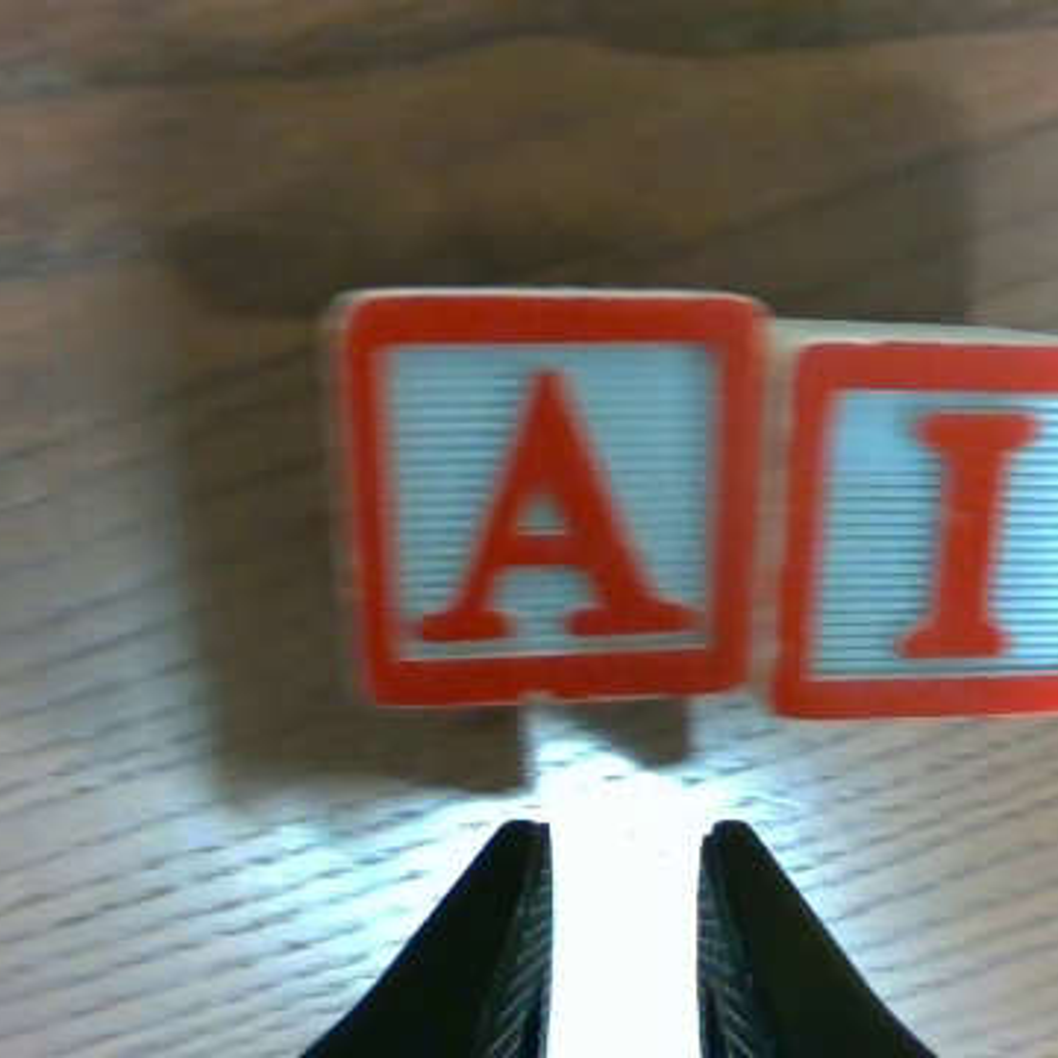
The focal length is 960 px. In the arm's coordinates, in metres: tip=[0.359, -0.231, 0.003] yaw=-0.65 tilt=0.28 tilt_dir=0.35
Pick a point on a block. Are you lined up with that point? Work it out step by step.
Block: at (548, 439)
Spot straight below the gripper: (592, 804)
Error right in the image ≈ -0.007 m
Error up in the image ≈ 0.046 m
Image right, in the arm's axes = (cos(yaw), sin(yaw)) = (cos(-0.65), sin(-0.65)) = (0.796, -0.605)
Image up, in the arm's axes = (-sin(yaw), cos(yaw)) = (0.605, 0.796)
Move = error right * image right + error up * image up = -0.007 * (0.796, -0.605) + 0.046 * (0.605, 0.796) = (0.022, 0.041) m
Goal = tip + move = (0.359, -0.231) + (0.022, 0.041) = (0.381, -0.190) m
Length of the move = sqrt(0.022^2 + 0.041^2) = 0.047 m
Lined up (within 0.02 m)? 0.047 >= 0.02, so no
